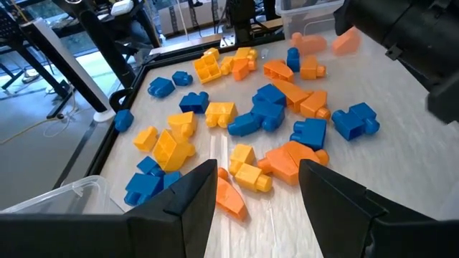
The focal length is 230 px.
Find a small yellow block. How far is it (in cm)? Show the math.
Pixel: (145, 139)
Opposite edges: (139, 149), (155, 127)
Apparent size = √((155 − 139)² + (149 − 127)²) = 27 px
Actual size ≈ 6.1 cm
Depth = focal length × actual size ÷ apparent size = 230 × 6.1 ÷ 27 = 52.0 cm
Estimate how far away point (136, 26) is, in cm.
213.8
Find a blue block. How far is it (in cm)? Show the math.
Pixel: (195, 102)
Opposite edges: (179, 104), (208, 102)
Apparent size = √((208 − 179)² + (104 − 102)²) = 29 px
Actual size ≈ 7.3 cm
Depth = focal length × actual size ÷ apparent size = 230 × 7.3 ÷ 29 = 57.9 cm
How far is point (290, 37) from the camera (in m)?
0.62
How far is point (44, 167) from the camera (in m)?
2.05
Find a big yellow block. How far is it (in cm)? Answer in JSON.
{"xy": [220, 112], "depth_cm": 52.4}
